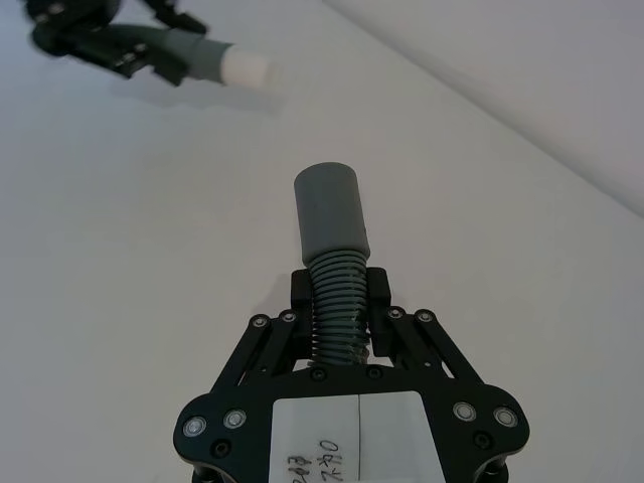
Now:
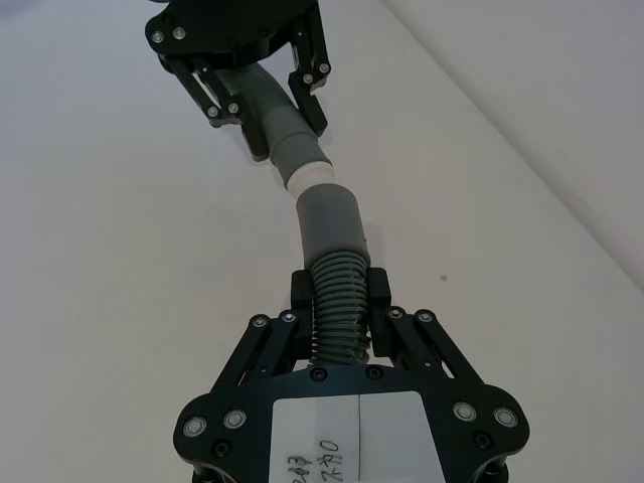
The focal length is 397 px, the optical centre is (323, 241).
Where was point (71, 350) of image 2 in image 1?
out of view
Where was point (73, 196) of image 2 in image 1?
out of view
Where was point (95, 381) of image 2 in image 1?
out of view
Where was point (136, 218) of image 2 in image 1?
out of view
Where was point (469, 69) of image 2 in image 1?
out of view
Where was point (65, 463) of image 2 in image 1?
out of view
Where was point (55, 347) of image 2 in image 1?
out of view
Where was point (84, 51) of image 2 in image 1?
out of view
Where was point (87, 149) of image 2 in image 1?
out of view
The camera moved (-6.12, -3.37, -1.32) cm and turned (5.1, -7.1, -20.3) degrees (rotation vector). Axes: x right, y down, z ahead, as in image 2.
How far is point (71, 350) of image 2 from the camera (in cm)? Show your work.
In image 1: out of view, so can't triangulate
Estimated depth ≈ 27.0 cm
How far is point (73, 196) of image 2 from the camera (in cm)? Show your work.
In image 1: out of view, so can't triangulate
Estimated depth ≈ 32.4 cm
